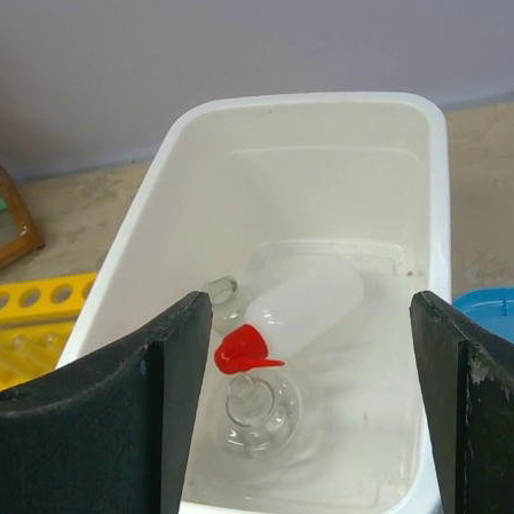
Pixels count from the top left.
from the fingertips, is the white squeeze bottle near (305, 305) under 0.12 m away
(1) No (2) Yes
1
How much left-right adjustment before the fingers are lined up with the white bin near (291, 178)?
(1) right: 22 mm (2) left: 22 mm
2
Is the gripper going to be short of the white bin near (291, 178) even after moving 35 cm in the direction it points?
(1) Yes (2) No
2
